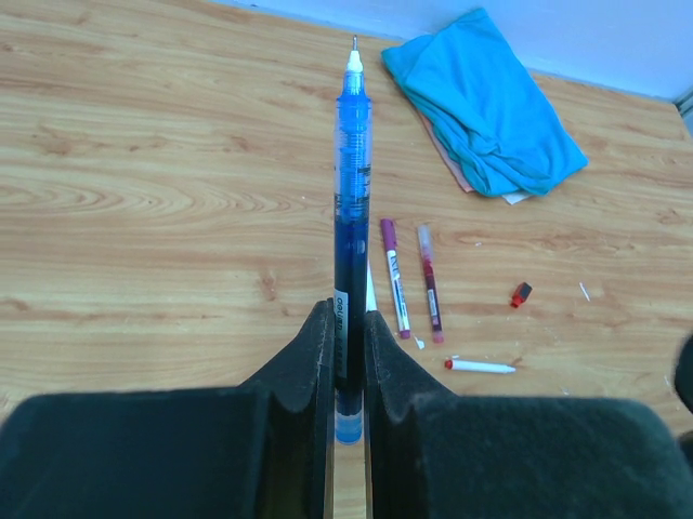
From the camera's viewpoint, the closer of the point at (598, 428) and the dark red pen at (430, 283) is the point at (598, 428).
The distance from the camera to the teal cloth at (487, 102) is 0.606 meters.
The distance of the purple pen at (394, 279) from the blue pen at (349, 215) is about 0.355 meters.
